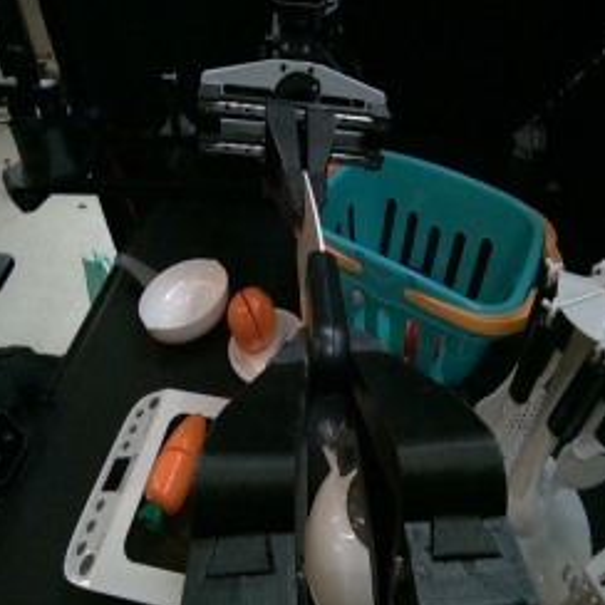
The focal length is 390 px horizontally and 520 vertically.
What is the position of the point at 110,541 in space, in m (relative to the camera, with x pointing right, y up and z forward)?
(-0.143, -0.134, 0.289)

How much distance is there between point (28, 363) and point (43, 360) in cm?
1.5

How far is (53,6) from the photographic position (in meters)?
0.579

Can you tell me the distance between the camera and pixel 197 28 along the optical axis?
0.600 m

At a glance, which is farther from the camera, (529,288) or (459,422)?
(529,288)

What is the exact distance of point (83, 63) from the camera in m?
0.639

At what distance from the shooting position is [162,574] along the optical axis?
0.275m

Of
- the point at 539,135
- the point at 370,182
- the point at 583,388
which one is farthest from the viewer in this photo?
the point at 539,135

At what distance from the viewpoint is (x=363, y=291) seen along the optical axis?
0.348 m

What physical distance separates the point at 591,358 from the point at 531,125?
1.811 feet

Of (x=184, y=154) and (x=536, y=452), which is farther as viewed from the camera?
(x=184, y=154)

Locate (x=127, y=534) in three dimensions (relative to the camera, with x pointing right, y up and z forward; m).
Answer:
(-0.132, -0.131, 0.292)

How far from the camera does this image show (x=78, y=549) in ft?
0.961

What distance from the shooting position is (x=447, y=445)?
0.074 meters

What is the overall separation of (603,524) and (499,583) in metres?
0.325

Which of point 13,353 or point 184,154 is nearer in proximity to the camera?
point 13,353

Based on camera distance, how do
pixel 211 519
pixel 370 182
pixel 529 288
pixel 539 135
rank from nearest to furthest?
pixel 211 519 → pixel 529 288 → pixel 370 182 → pixel 539 135

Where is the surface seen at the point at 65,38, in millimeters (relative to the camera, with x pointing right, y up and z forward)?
(-371, 310, 604)

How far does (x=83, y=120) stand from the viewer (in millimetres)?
620

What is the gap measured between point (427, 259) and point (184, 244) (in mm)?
336

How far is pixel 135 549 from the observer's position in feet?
0.937

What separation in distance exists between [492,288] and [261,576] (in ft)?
1.246
